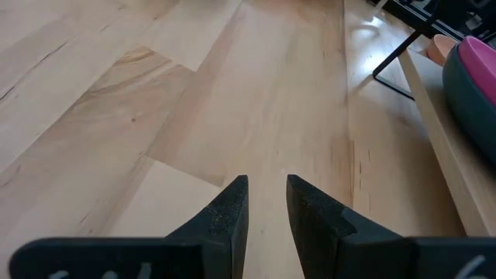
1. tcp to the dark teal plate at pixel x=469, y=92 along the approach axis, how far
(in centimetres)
approximately 8.4 centimetres
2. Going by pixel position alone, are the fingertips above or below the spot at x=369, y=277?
above
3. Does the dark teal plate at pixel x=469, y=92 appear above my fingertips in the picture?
yes
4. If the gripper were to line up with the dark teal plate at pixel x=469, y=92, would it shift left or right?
right
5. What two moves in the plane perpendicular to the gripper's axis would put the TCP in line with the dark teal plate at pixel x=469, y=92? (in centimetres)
14.8 centimetres right; 2.5 centimetres up
